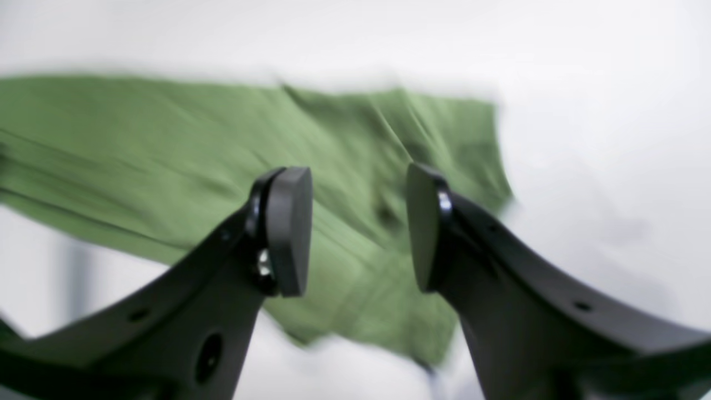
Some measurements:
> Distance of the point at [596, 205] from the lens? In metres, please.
0.196 metres
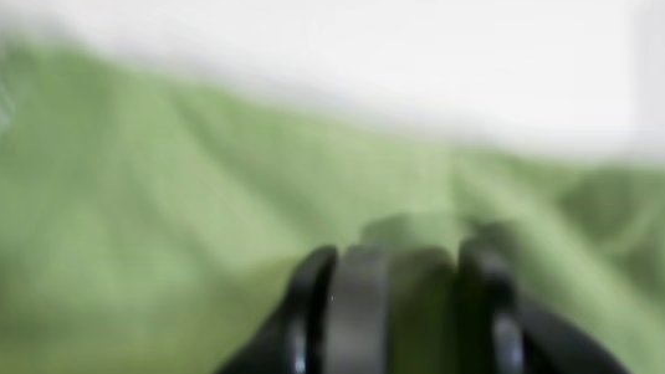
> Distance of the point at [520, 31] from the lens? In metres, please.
0.148 metres
